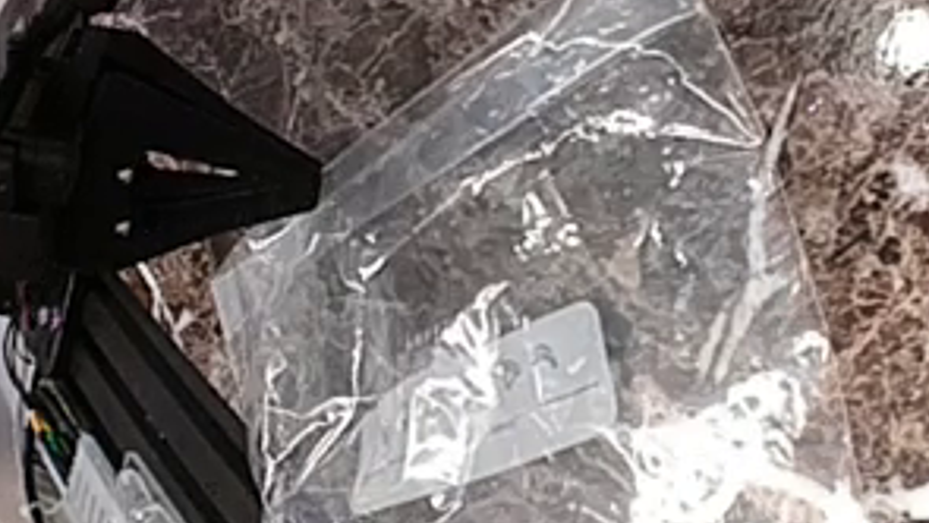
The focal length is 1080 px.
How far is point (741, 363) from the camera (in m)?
0.237
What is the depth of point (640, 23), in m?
0.278
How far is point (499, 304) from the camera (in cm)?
29.7
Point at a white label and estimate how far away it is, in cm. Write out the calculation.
Pixel: (489, 411)
Opposite edges: (454, 352), (497, 474)
Size in pixels = √((497 - 454)² + (474 - 352)²) = 129 px
Real size ≈ 3.7 cm
Depth = focal length × real size / size in pixels = 1080 × 3.7 / 129 = 31.0 cm
